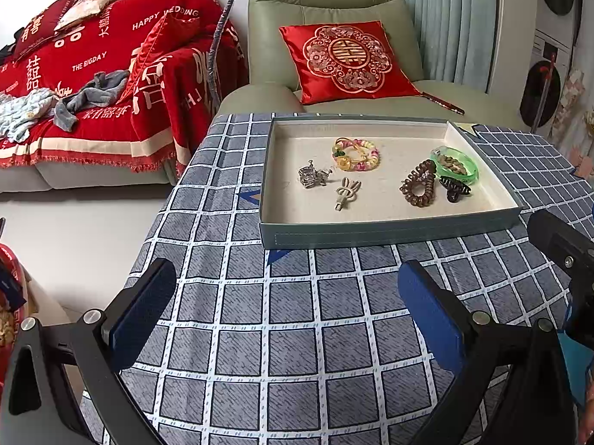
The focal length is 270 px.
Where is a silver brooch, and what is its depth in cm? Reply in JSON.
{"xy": [314, 174], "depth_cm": 30.1}
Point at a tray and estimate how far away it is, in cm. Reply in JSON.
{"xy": [390, 229], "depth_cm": 21.7}
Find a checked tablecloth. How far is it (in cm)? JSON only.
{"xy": [282, 341], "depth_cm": 17.0}
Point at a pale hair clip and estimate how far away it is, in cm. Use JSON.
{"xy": [347, 191], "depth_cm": 28.7}
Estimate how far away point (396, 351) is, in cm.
15.4
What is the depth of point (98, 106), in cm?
87.5
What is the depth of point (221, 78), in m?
1.143
